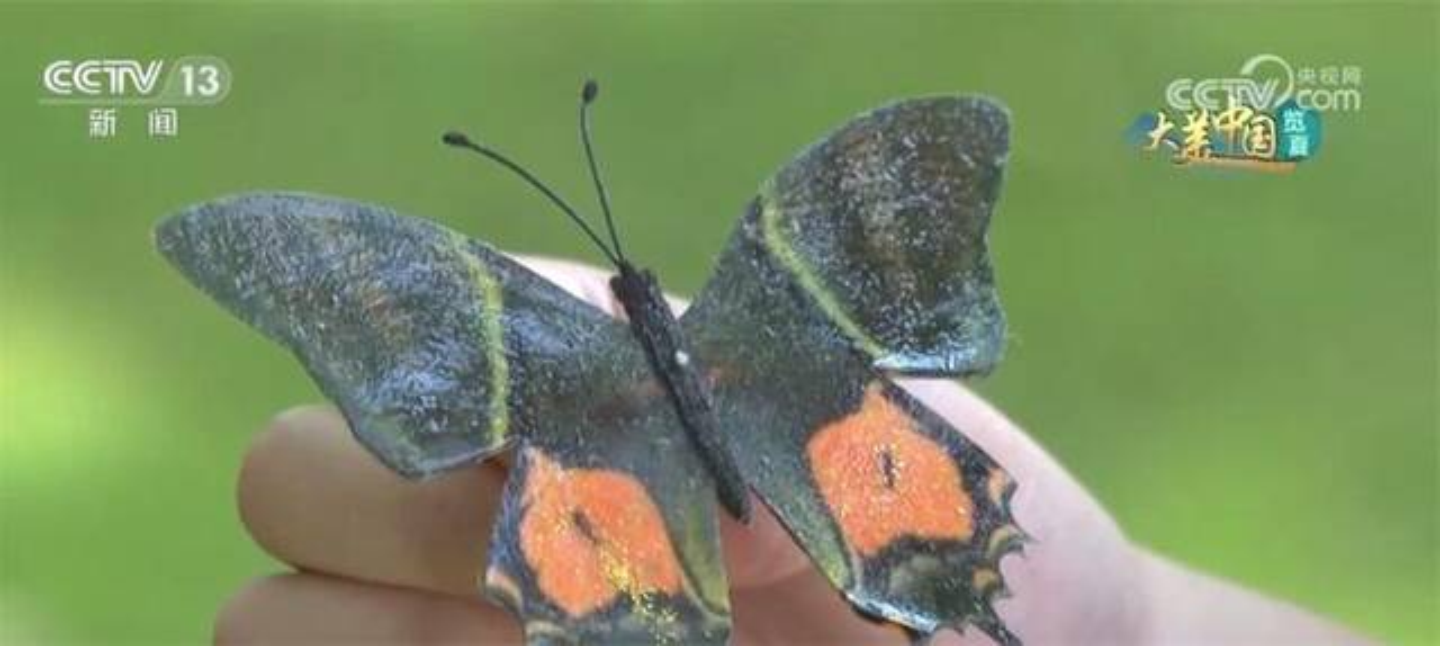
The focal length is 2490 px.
<question>please estimate depth for the butterfly abdomen at (680, 379)
Answer in centimetres. Round it. Answer in JSON.</question>
<answer>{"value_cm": 27}</answer>
<question>Could you estimate how far the butterfly antenna at (592, 165) is from the camera? Answer in centimetres. Round it. Answer in JSON.</question>
<answer>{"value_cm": 29}</answer>
<question>Depth to the spot at pixel (169, 449), please. Answer in centimetres. Round it. Answer in JSON.</question>
<answer>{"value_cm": 34}</answer>
